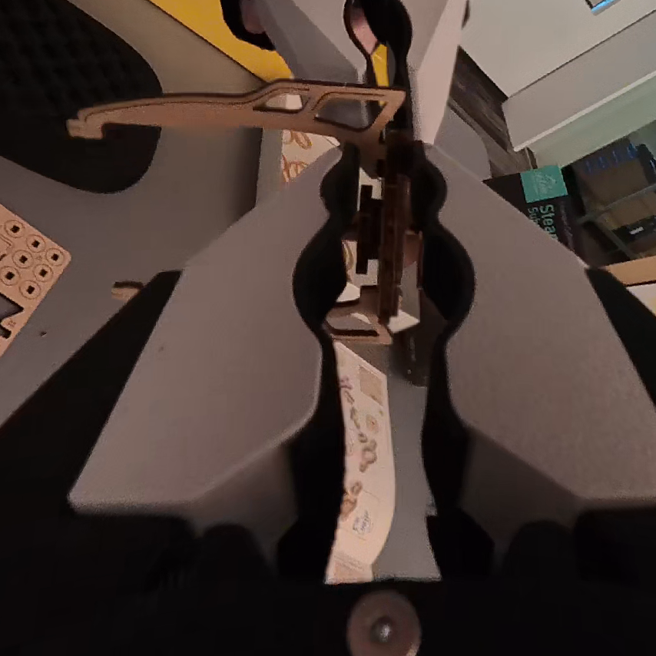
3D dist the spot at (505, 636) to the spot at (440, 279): 6 centimetres.
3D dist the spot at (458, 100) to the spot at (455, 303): 330 centimetres.
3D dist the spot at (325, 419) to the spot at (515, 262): 4 centimetres.
